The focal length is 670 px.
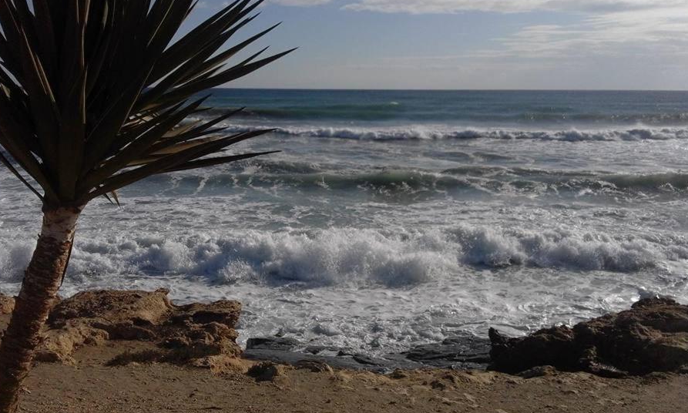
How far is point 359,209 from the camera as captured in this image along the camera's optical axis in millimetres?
15101

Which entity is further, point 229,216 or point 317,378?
point 229,216

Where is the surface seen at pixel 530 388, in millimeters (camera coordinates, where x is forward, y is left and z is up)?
(5657, -1566, -1530)

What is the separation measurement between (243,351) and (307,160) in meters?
15.4

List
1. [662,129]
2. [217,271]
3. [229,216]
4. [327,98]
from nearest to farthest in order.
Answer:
[217,271] < [229,216] < [662,129] < [327,98]

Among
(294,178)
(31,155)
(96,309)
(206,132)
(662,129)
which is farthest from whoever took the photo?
(662,129)

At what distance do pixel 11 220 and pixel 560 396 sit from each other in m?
11.1

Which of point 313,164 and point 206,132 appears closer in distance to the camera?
point 206,132

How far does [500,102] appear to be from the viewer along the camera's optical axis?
2181 inches

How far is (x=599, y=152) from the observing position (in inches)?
1005

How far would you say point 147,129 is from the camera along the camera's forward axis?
2.59 m

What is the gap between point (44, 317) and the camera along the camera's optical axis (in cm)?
277

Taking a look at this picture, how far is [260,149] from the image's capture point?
24.1 meters

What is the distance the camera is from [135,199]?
15349 millimetres

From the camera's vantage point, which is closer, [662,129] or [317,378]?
[317,378]

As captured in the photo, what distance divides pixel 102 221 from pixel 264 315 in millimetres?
5861

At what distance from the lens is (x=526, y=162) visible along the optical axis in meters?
22.3

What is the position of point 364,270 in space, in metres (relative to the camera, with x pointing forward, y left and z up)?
(10.60, -0.33, -1.01)

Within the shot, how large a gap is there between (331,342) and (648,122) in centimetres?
3857

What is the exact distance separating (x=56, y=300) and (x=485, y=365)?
4830 mm

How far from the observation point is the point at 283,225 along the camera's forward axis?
13.3 meters

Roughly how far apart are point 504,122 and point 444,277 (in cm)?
2915

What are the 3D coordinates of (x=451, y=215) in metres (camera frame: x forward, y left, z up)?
(14.56, -2.31, -0.19)
